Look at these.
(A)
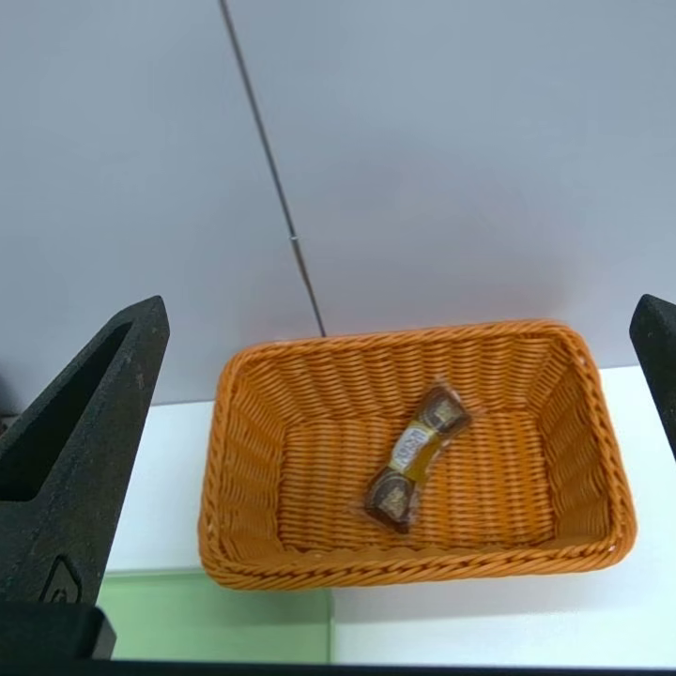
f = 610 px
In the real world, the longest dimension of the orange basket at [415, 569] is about 297 mm.
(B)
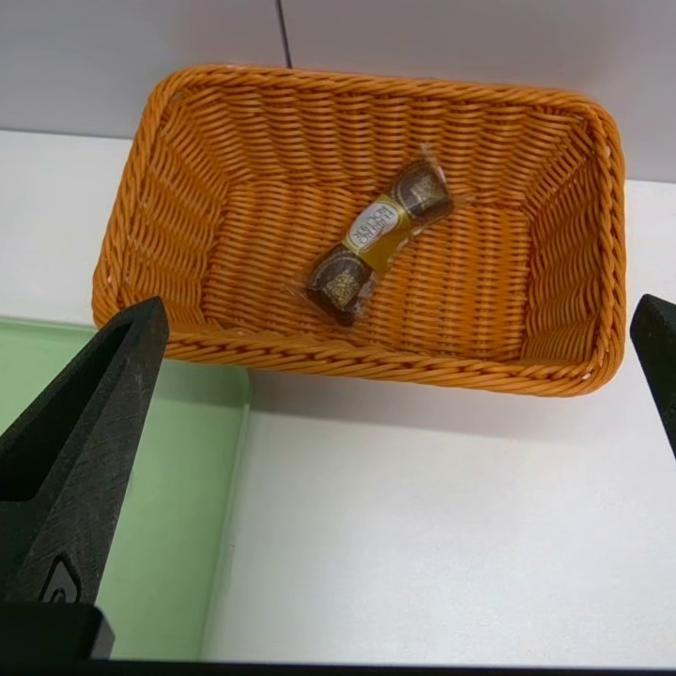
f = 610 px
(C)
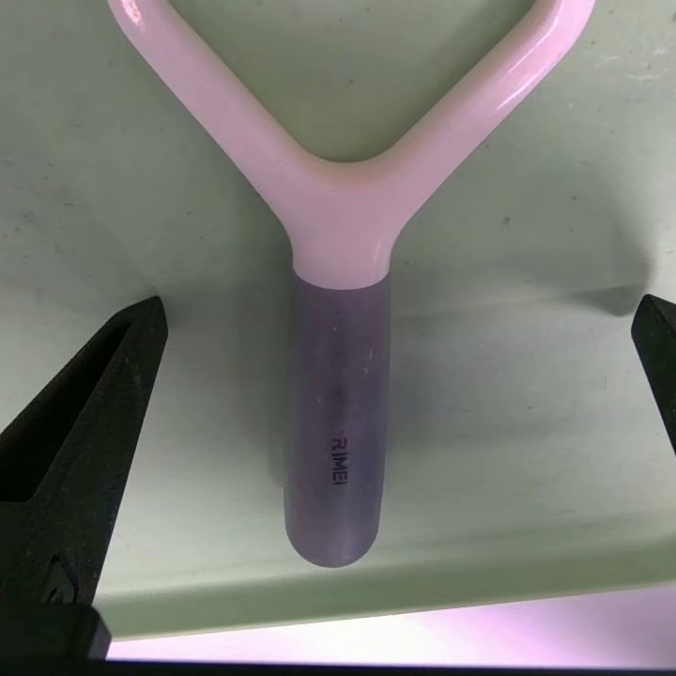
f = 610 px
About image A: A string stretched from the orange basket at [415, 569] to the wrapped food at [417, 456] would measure 102 mm.
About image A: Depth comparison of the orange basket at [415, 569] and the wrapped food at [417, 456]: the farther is the wrapped food.
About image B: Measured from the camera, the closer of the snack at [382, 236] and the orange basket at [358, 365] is the orange basket.
